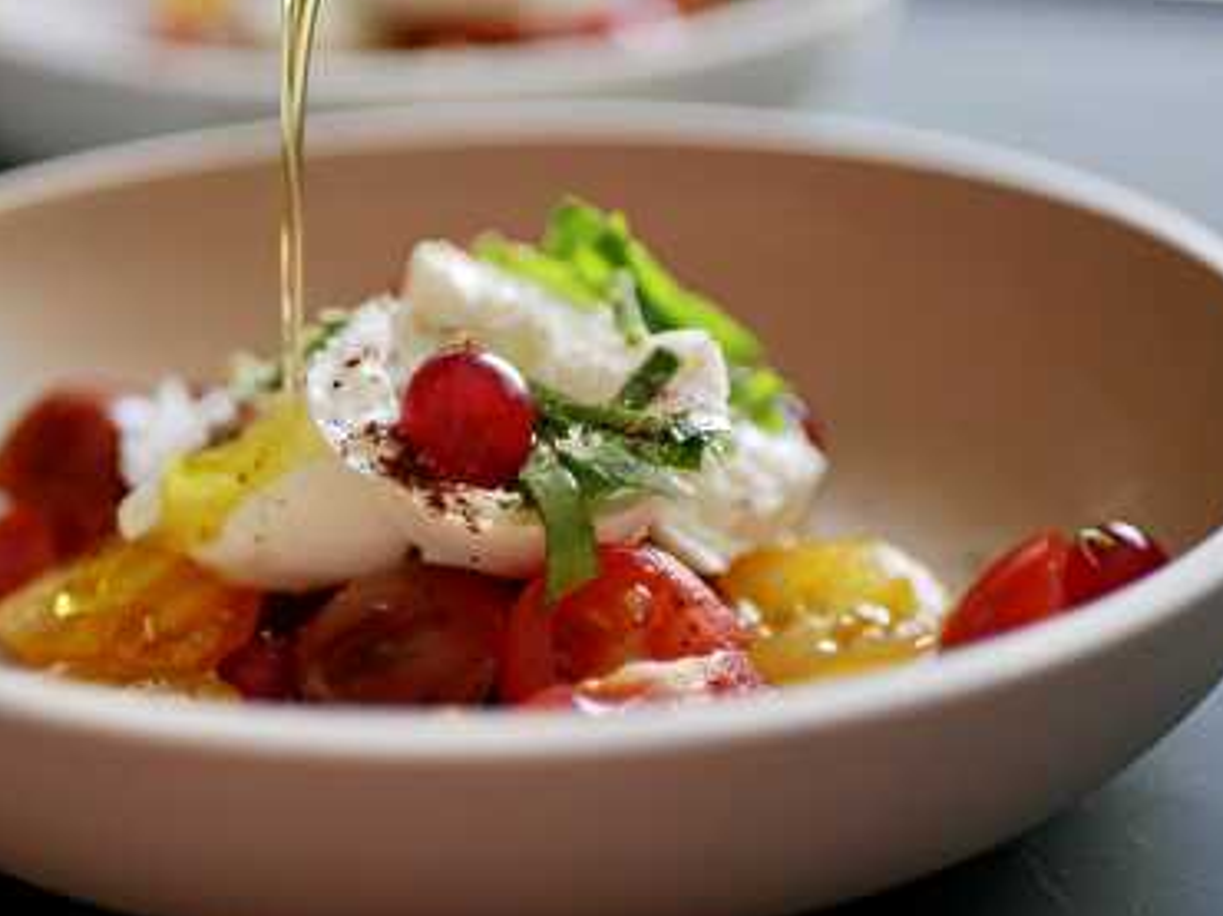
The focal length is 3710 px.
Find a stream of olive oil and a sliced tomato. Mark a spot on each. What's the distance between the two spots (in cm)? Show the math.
Stream of olive oil: pixel (292, 147), depth: about 46.3 cm
Sliced tomato: pixel (613, 623), depth: about 41.3 cm
Gap in the image plane: about 6.9 cm
Depth gap = 46.3 - 41.3 = 5.0 cm
Distance = sqrt(gap in the image plane^2 + depth gap^2) = sqrt(6.9^2 + 5.0^2) = 8.5 cm
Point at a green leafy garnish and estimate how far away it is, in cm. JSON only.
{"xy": [639, 295], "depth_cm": 46.0}
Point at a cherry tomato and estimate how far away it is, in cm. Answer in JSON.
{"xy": [127, 616], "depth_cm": 43.9}
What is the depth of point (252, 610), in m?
0.44
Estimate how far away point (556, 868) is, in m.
0.35
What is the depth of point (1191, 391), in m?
0.46
